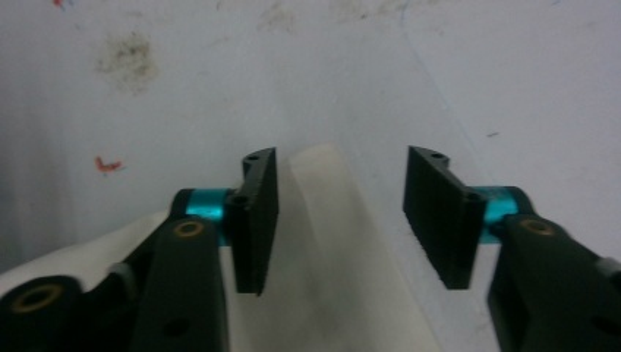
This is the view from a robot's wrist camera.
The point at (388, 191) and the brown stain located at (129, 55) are 5.4 in apart.
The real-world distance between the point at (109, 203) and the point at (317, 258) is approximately 3.5 in.
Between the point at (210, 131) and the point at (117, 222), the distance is 2.1 in.
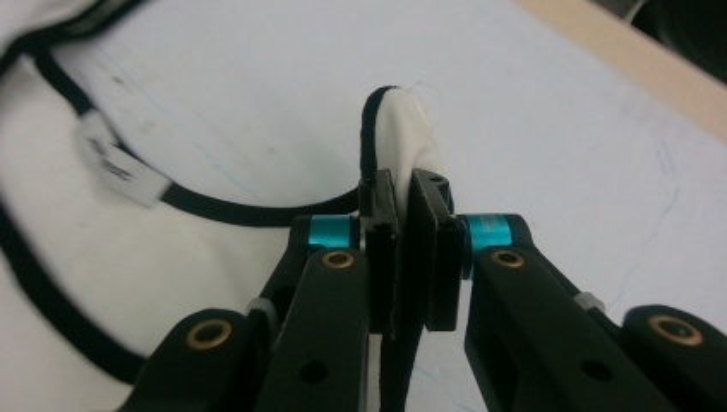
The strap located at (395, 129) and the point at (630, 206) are 5.2 in apart.
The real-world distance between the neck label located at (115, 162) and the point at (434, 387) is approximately 6.1 in.
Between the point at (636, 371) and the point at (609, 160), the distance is 6.6 in.
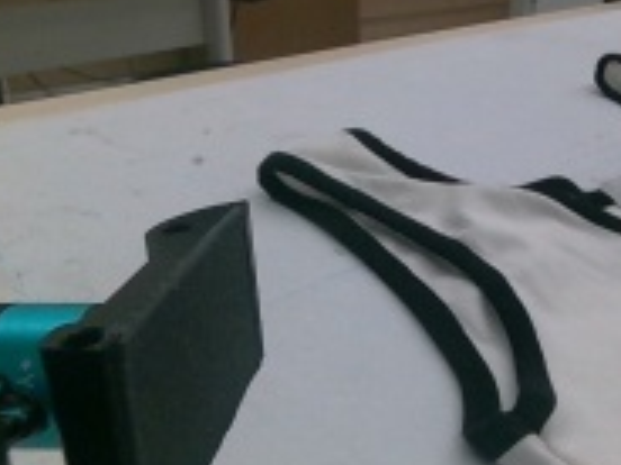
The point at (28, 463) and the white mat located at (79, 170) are 6.7 in apart.
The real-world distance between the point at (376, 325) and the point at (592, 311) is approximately 2.7 in.
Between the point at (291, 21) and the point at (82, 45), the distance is 27.5 in.
